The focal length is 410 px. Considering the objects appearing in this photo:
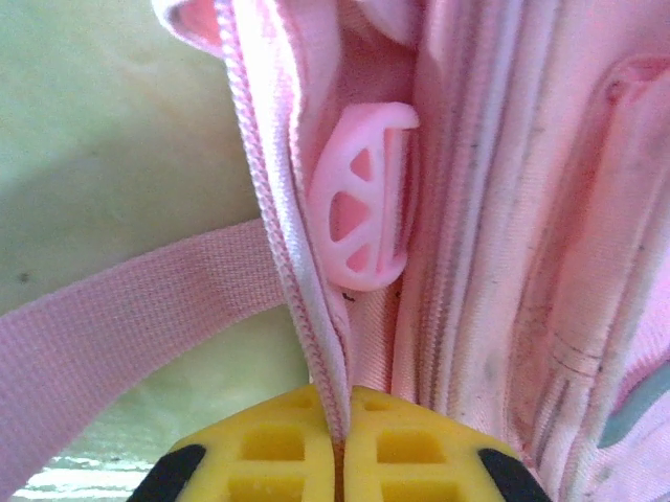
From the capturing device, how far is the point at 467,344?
97 mm

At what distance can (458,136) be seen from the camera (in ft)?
0.26

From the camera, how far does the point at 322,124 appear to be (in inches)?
2.82

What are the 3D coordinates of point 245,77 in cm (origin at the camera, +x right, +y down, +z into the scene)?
(-1.3, -2.6, 6.1)

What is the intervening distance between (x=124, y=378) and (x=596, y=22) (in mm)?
118

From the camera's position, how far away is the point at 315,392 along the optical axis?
0.09 metres

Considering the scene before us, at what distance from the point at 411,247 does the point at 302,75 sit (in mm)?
45

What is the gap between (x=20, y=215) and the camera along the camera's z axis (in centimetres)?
7.0

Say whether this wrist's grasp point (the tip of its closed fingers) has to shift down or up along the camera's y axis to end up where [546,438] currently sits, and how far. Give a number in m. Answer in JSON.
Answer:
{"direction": "down", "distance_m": 0.022}

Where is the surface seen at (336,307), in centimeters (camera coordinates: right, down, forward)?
(0.0, 1.1, 7.8)

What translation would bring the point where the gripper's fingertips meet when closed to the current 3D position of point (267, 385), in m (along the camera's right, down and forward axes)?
(-0.019, 0.006, 0.013)

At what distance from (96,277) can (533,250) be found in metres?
0.10

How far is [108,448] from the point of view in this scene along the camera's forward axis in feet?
0.29

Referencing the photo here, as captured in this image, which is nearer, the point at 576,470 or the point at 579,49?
the point at 579,49

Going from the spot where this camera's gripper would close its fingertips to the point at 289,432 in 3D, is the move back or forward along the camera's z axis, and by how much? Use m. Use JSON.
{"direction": "back", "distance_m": 0.025}

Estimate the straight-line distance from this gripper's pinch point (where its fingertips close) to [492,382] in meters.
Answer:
0.04

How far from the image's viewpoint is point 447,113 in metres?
0.08

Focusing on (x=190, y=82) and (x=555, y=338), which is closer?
(x=190, y=82)

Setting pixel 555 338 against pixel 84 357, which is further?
pixel 555 338

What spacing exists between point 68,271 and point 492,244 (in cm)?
8.5

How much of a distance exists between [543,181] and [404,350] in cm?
5.0

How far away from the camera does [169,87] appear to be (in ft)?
0.26

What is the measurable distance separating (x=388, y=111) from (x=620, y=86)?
55mm

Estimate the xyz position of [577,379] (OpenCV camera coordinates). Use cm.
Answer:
(6.1, 3.3, 10.3)

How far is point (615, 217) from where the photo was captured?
9.1cm
